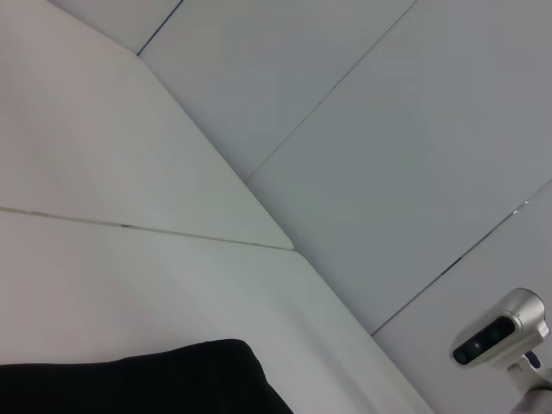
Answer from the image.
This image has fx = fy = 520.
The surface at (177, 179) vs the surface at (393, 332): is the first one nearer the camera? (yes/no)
yes
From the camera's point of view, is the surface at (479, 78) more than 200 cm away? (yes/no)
no
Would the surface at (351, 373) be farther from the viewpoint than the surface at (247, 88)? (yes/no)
no
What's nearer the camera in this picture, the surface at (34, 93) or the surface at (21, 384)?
surface at (21, 384)
